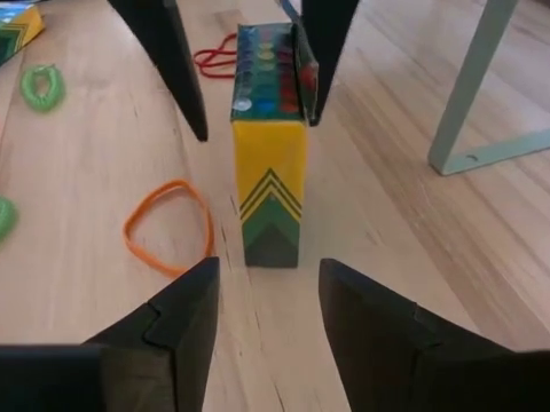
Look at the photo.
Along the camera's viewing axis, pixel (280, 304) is 19cm out.
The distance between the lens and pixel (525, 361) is 4cm.
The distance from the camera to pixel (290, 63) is 14cm.
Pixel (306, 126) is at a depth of 13cm.
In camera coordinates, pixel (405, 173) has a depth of 24cm.
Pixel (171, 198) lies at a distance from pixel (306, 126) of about 13cm.
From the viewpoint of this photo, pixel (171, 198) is 23cm away.
